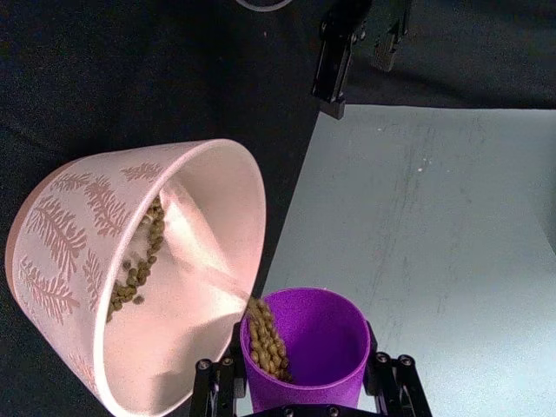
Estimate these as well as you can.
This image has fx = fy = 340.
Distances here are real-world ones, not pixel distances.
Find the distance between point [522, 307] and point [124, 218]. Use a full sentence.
Measured point to point, point [522, 307] and point [124, 218] are 78.2 cm apart.

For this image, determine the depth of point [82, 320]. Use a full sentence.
The z-distance from the camera to point [82, 320] is 11.6 cm.

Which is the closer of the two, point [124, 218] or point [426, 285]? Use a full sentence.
Out of point [124, 218] and point [426, 285], closest to the camera is point [124, 218].

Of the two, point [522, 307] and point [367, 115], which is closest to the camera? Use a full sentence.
In the depth comparison of point [522, 307] and point [367, 115], the closer one is point [522, 307].

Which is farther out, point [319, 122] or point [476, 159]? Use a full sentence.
Comparing point [476, 159] and point [319, 122], the more distant object is point [319, 122].

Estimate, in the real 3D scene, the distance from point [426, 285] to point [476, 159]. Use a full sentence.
Point [426, 285] and point [476, 159] sit about 30.7 cm from each other.

